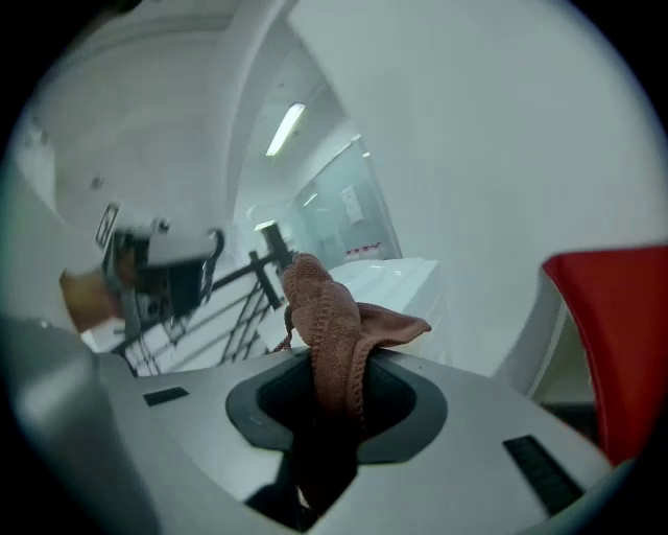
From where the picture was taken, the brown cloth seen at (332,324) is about 9.2 centimeters away.
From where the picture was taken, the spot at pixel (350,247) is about 354.5 centimeters away.
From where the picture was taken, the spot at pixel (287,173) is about 390.9 centimeters away.
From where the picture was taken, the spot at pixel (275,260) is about 140.4 centimeters away.
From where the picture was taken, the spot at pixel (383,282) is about 23.6 centimeters away.
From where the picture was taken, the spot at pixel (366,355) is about 8.3 centimeters away.
